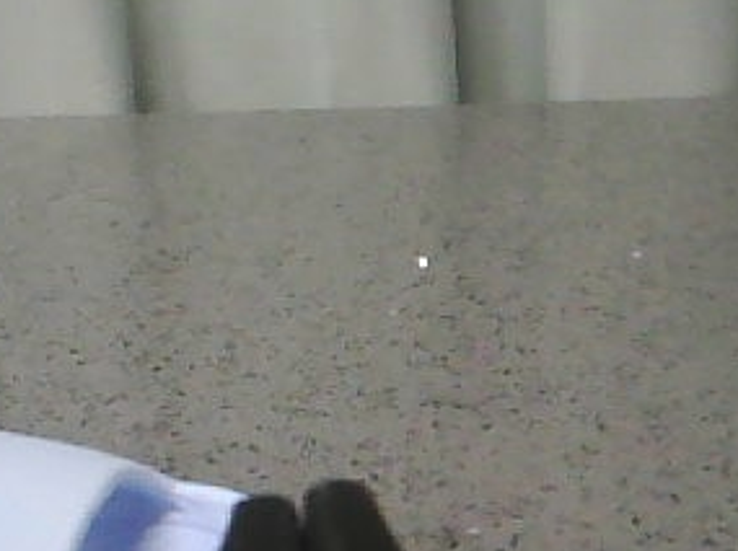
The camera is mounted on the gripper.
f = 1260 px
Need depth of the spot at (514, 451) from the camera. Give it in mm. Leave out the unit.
322
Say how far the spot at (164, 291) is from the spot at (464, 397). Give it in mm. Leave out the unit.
127
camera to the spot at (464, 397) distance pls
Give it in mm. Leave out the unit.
349
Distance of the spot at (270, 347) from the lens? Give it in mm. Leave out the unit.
384
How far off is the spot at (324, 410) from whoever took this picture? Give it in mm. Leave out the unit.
347
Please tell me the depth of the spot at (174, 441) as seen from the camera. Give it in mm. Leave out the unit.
335
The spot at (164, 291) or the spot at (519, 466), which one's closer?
spot at (519, 466)
